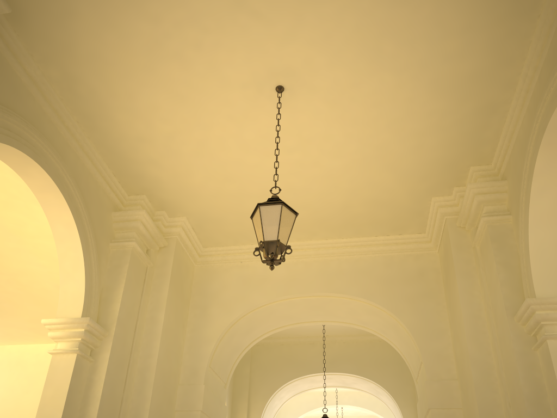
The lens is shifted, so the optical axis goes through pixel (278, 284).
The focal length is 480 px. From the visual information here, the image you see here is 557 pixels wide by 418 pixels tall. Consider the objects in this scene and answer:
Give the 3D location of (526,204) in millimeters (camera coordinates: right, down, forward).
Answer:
(2923, -951, 5620)

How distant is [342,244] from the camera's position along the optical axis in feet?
28.2

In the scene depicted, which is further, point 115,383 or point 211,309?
point 211,309

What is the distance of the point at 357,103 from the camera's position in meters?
5.94

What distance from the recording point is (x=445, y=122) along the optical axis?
6.18m

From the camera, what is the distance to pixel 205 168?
708 centimetres

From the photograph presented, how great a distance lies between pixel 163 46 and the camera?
534 cm

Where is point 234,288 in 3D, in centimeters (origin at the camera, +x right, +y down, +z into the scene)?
(-81, 7, 872)

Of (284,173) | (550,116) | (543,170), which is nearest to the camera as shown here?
(550,116)

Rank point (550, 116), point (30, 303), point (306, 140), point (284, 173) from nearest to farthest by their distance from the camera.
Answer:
1. point (550, 116)
2. point (306, 140)
3. point (284, 173)
4. point (30, 303)

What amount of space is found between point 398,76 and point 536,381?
3.86m

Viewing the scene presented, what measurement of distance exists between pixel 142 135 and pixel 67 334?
9.38 ft

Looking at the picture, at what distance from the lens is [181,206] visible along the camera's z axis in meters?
7.91

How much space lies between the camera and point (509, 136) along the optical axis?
20.3 ft

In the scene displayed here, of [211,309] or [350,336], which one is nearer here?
[211,309]

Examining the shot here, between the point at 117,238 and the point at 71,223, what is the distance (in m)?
1.16

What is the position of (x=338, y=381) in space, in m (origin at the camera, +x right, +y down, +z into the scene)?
(1.64, 2.63, 12.96)

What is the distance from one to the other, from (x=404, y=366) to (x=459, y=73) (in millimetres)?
8030

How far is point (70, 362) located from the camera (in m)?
6.12

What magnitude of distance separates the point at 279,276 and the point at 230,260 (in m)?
1.01

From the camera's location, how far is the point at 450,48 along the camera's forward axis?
207 inches

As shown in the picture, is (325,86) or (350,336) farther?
(350,336)

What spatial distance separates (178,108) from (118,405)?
4095 mm
